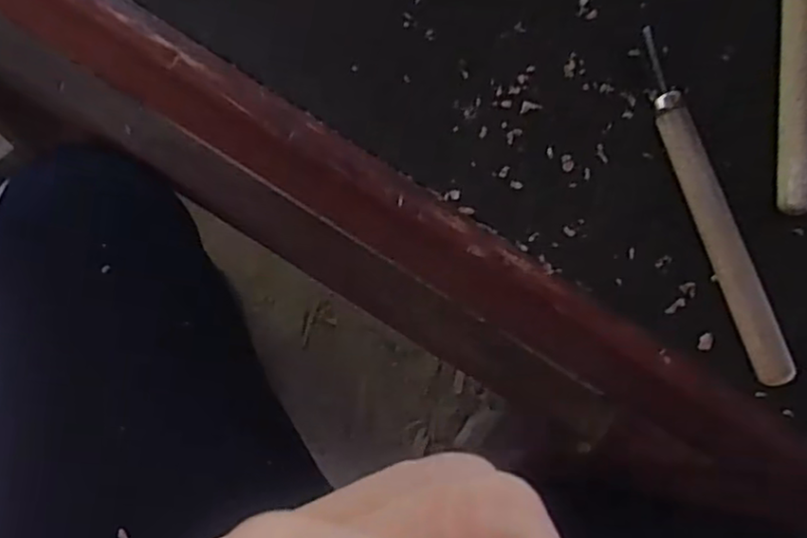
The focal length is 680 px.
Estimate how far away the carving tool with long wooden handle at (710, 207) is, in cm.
23.7
